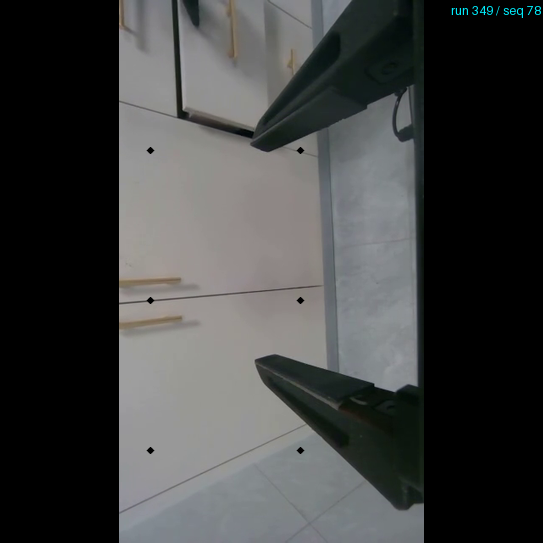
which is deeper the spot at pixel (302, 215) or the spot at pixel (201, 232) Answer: It would be the spot at pixel (302, 215).
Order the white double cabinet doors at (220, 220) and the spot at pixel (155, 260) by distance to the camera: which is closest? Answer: Closer: the spot at pixel (155, 260)
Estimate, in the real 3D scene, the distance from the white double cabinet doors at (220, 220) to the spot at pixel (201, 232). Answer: About 5.9 centimetres, straight-line.
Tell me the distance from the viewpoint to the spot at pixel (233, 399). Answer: Close to 64.7 centimetres.
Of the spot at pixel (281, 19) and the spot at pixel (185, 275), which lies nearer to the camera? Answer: The spot at pixel (185, 275) is nearer the lens.
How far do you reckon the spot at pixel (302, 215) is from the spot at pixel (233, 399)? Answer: About 52.9 centimetres apart.
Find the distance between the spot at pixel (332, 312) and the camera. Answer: 93.4 centimetres, roughly.
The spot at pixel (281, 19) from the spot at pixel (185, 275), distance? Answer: It's about 82.7 centimetres.
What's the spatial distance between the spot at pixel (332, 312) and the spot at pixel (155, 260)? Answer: Estimated: 59.7 centimetres.
